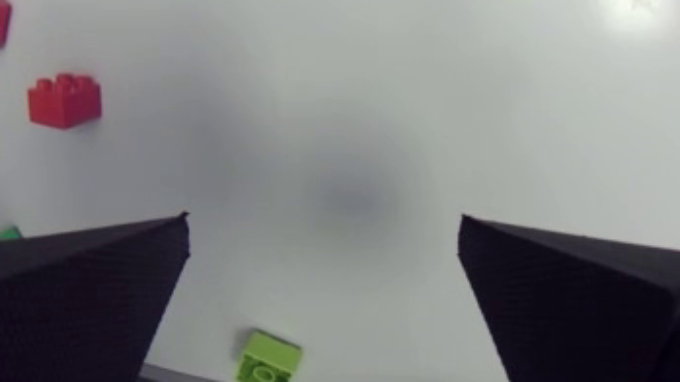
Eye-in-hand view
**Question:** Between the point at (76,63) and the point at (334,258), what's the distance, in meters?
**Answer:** The estimated distance from the point at (334,258) to the point at (76,63) is 0.181 meters.

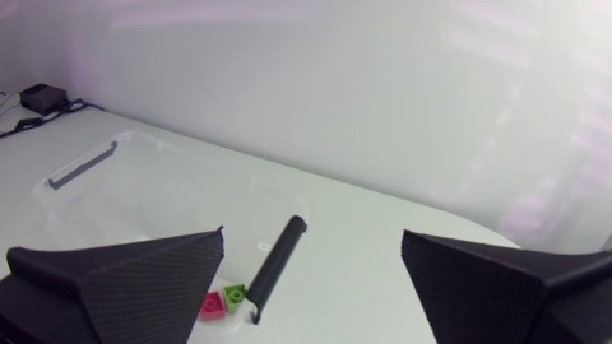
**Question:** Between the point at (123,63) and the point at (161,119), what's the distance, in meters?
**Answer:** The estimated distance from the point at (161,119) to the point at (123,63) is 0.216 meters.

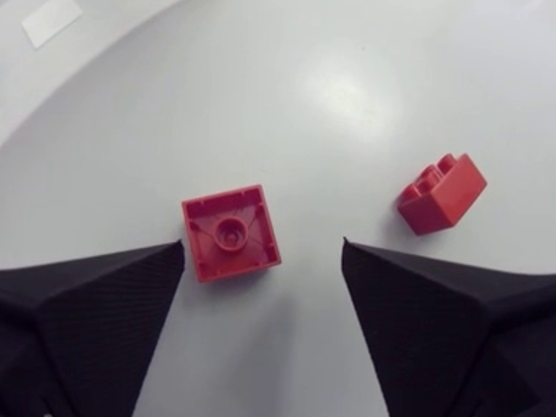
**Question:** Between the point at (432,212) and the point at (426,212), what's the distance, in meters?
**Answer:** The estimated distance from the point at (426,212) to the point at (432,212) is 0.004 meters.

